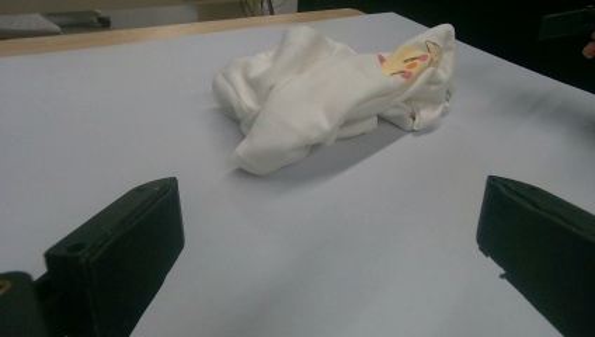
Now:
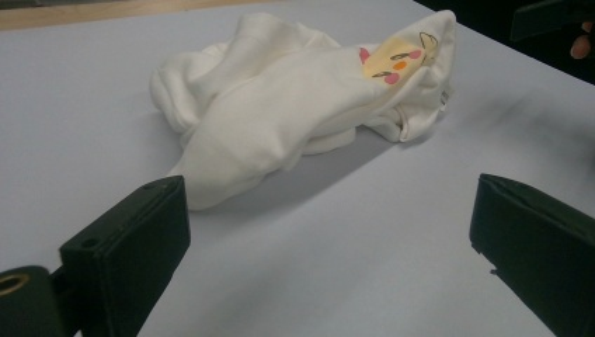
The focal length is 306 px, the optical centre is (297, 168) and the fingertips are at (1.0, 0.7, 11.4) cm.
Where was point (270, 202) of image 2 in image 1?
[314, 171]
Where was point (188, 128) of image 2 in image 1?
[251, 113]
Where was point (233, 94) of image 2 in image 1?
[288, 85]
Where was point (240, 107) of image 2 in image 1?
[294, 93]
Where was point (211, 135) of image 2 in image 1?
[274, 113]
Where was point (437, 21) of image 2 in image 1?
[438, 32]
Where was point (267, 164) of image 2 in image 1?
[317, 135]
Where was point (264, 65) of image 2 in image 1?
[305, 66]
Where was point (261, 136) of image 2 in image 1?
[313, 114]
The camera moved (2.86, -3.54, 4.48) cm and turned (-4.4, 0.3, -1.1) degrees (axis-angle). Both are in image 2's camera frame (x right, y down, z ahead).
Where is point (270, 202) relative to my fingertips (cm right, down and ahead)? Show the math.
Match in image 1: (314, 171)
Lens distortion: small
Corrected for the turn = (314, 171) rotated by (4.4, -0.3, 1.1) degrees = (313, 148)
Parallax in y = 148 − 202 = -54 px
Pixels from centre = 148 − 168 = -20 px
Depth = (focal length × move down − pixels from centre × move ahead) / parallax = (306 × (-3.54) − (-20) × 4.48) / (-54) = (-1083.24 − (-89.6)) / (-54) = -993.64 / (-54) = 18.4 cm
Right of the camera = (x − centre x) × depth / focal length = (270 − 297) × 18.4 / 306 = -1.6 cm
Down from the camera = (y − centre y) × depth / focal length = (202 − 168) × 18.4 / 306 = 2.0 cm
Offset = (right, down, depth) − fingertips = (-1.6, 2.0, 18.4) − (1.0, 0.7, 11.4) = (-2.6, 1.3, 7.0) cm
Is that point where the fingertips would close? no
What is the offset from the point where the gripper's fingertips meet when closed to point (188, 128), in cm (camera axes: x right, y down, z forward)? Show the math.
Match in image 1: (251, 113)
Lens distortion: small
Corrected for the turn = (251, 113) rotated by (4.4, -0.3, 1.1) degrees = (250, 87)
Parallax in x = 250 − 188 = 62 px
Pixels from centre = 250 − 297 = -47 px
Depth = (focal length × move right − pixels from centre × move ahead) / parallax = (306 × 2.86 − (-47) × 4.48) / 62 = (875.16 − (-210.56)) / 62 = 1085.72 / 62 = 17.5 cm
Right of the camera = (x − centre x) × depth / focal length = (188 − 297) × 17.5 / 306 = -6.2 cm
Down from the camera = (y − centre y) × depth / focal length = (128 − 168) × 17.5 / 306 = -2.3 cm
Offset = (right, down, depth) − fingertips = (-6.2, -2.3, 17.5) − (1.0, 0.7, 11.4) = (-7.2, -3.0, 6.1) cm
Is that point where the fingertips would close? no
